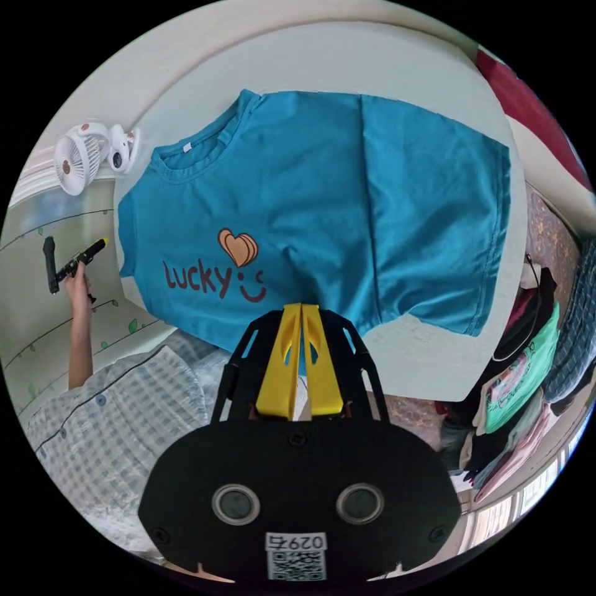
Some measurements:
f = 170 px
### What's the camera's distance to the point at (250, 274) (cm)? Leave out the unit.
20.5

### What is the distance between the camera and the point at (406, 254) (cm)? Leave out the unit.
13.4

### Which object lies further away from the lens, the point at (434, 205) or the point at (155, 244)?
point at (155, 244)

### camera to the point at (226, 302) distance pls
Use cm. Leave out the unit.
23.5

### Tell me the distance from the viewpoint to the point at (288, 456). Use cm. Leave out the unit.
3.9

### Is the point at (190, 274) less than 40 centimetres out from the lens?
yes

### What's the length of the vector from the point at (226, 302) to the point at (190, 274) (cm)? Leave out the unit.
8.1

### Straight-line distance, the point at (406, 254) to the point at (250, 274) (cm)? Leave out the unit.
16.9

